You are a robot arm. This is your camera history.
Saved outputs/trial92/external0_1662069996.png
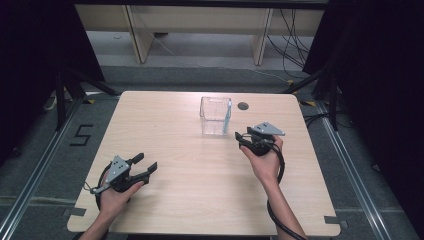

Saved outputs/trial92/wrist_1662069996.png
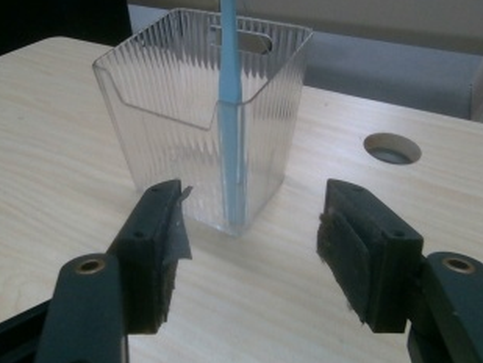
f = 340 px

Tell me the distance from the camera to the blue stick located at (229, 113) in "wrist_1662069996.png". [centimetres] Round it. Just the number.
16
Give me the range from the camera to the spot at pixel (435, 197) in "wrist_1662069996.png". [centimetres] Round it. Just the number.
26
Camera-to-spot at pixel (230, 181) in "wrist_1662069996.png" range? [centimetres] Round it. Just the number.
20
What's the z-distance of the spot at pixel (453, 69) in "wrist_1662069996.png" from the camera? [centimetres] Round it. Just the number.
183
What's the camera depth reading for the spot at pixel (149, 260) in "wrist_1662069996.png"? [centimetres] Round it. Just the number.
7
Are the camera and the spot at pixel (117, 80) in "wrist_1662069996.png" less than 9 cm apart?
No.
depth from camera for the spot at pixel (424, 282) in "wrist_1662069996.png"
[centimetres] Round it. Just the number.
7
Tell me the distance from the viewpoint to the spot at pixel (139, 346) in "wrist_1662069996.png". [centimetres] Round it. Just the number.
18
